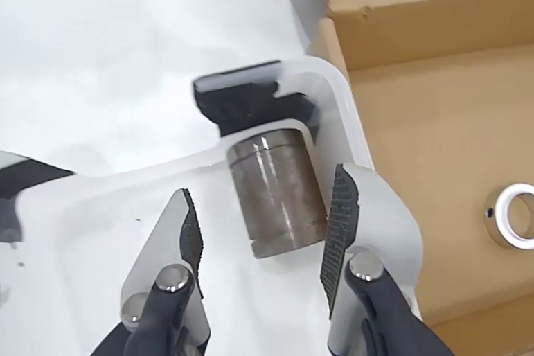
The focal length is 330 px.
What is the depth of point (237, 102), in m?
0.158
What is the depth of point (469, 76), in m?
0.264
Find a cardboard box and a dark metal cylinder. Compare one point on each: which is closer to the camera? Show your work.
Cardboard box: pixel (514, 28), depth ≈ 24.4 cm
Dark metal cylinder: pixel (273, 176), depth ≈ 18.9 cm
Comparison: 18.9 < 24.4
Closer: dark metal cylinder
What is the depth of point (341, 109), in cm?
15.4
